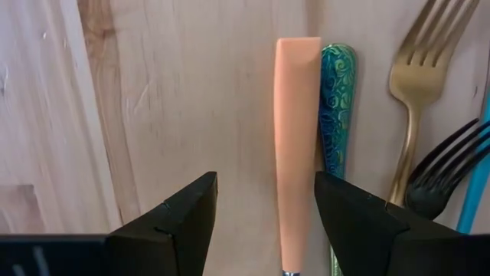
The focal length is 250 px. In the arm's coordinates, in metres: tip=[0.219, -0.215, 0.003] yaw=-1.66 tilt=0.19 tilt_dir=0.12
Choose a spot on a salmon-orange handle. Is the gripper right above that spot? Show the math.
Salmon-orange handle: pixel (297, 146)
Going straight down, the gripper lands at: (267, 171)
Gap right in the image: about 0.013 m
Gap up in the image: about 0.015 m
Image right, in the arm's axes = (cos(yaw), sin(yaw)) = (cos(-1.66), sin(-1.66)) = (-0.089, -0.996)
Image up, in the arm's axes = (-sin(yaw), cos(yaw)) = (0.996, -0.089)
Move = gap right * image right + gap up * image up = 0.013 * (-0.089, -0.996) + 0.015 * (0.996, -0.089) = (0.014, -0.014) m
New position = tip + move = (0.219, -0.215) + (0.014, -0.014) = (0.233, -0.229) m
Length of the move = sqrt(0.014^2 + (-0.014)^2) = 0.01980 m
Lined up (within 0.02 m)? 0.01980 < 0.02, so yes
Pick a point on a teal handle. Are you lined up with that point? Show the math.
Teal handle: pixel (335, 107)
Going straight down, the gripper lands at: (267, 171)
Gap right in the image: about 0.029 m
Gap up in the image: about 0.032 m
Image right, in the arm's axes = (cos(yaw), sin(yaw)) = (cos(-1.66), sin(-1.66)) = (-0.089, -0.996)
Image up, in the arm's axes = (-sin(yaw), cos(yaw)) = (0.996, -0.089)
Move = gap right * image right + gap up * image up = 0.029 * (-0.089, -0.996) + 0.032 * (0.996, -0.089) = (0.029, -0.032) m
New position = tip + move = (0.219, -0.215) + (0.029, -0.032) = (0.248, -0.247) m
Length of the move = sqrt(0.029^2 + (-0.032)^2) = 0.043 m
Lined up (within 0.02 m)? 0.043 >= 0.02, so no
